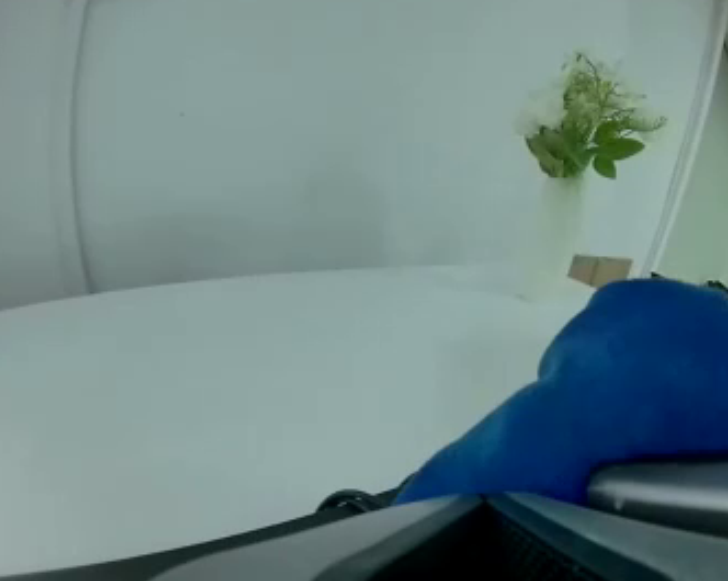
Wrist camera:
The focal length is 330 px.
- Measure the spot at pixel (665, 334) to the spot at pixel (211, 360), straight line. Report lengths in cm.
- Estimated: 29.5cm.
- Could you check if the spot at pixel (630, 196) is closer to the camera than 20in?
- No
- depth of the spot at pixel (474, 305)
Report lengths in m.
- Depth: 0.391m.
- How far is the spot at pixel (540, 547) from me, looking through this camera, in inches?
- 2.3in from the camera.
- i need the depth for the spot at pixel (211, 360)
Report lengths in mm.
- Somewhere near 270mm.
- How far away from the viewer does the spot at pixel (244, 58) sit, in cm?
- It's 47.9cm away.
